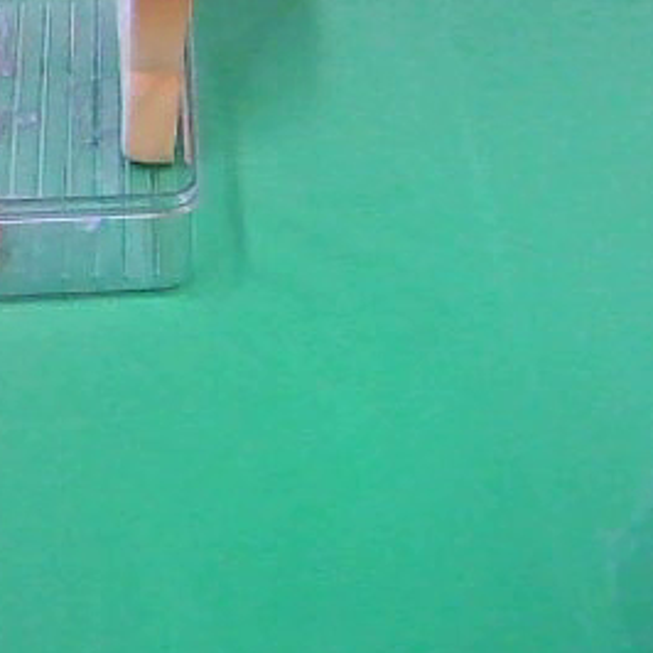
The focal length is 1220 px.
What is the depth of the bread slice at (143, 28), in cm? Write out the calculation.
True span ≈ 2.4 cm
Edge pixels: (118, 27), (187, 32)
Span in the image = √((187 - 118)² + (32 - 27)²) = 69 px
Depth = focal length · true span / span in the image = 1220 · 2.4 / 69 = 42.4 cm
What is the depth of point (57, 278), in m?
0.438
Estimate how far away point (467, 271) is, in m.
0.447
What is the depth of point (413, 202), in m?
0.466
